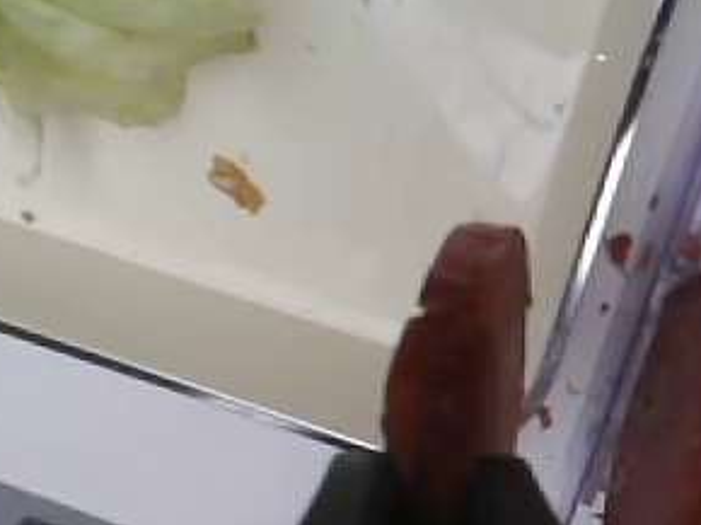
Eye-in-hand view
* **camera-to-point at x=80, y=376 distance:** 27.4cm
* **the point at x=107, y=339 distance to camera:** 24.0cm
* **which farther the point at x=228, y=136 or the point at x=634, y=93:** the point at x=228, y=136
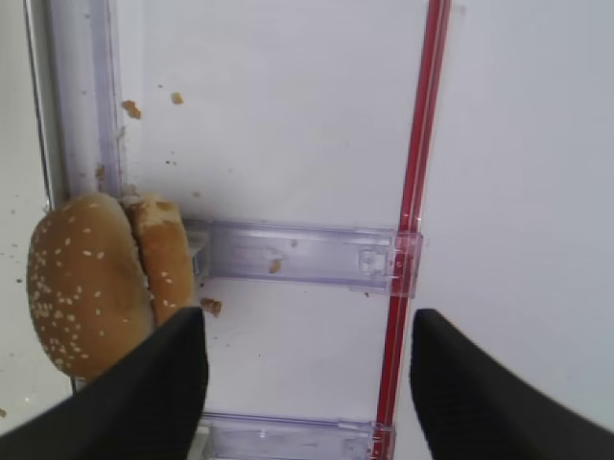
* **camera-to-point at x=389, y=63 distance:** 23.0cm
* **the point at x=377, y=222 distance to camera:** 25.6cm
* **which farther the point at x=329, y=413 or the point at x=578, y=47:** the point at x=329, y=413
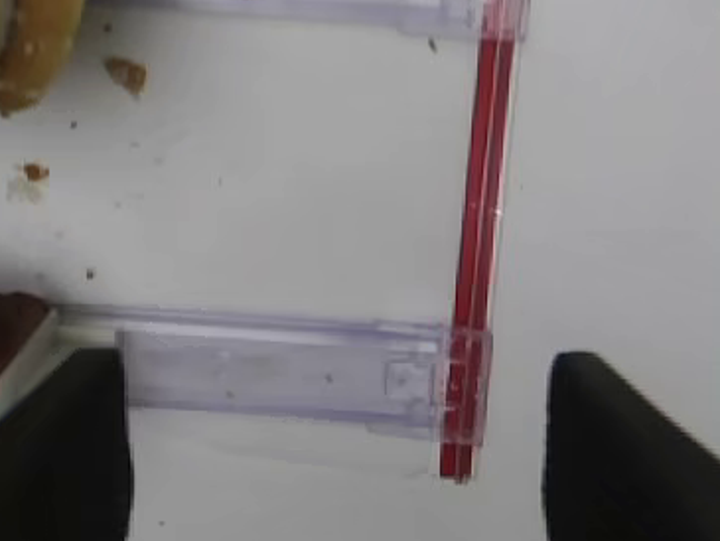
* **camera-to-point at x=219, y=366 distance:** 31.5cm
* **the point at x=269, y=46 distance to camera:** 27.9cm
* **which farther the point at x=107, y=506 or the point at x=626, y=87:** the point at x=626, y=87
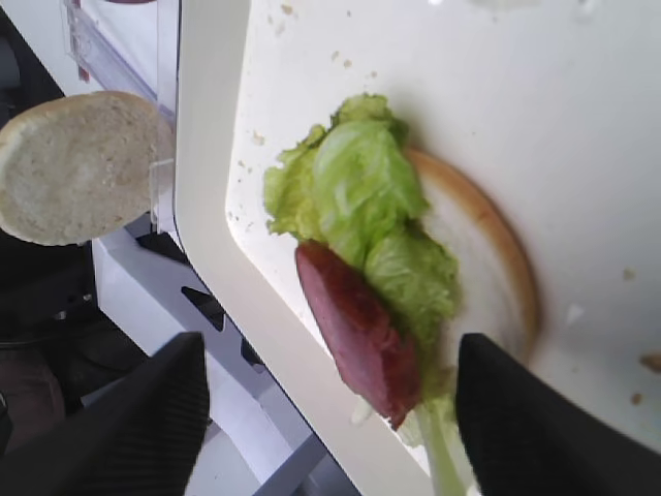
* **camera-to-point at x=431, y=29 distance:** 13.6cm
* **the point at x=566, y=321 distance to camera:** 13.4cm
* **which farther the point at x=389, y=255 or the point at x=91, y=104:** the point at x=91, y=104
